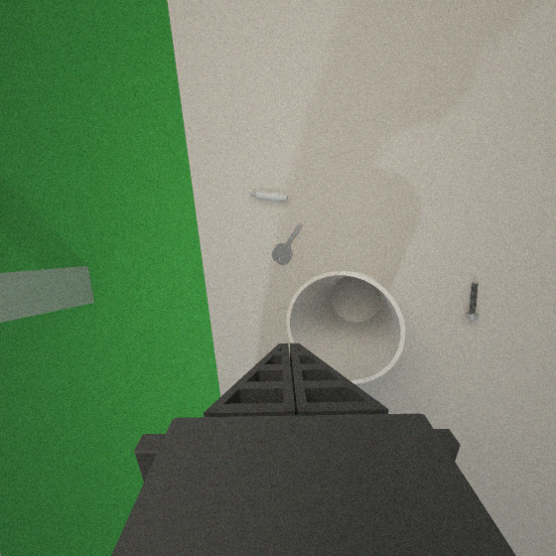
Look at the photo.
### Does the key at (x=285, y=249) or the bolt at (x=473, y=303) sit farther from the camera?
the key

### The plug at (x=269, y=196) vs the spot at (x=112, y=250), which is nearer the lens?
the plug at (x=269, y=196)

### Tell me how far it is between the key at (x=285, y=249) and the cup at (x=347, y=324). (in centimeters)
11.9cm

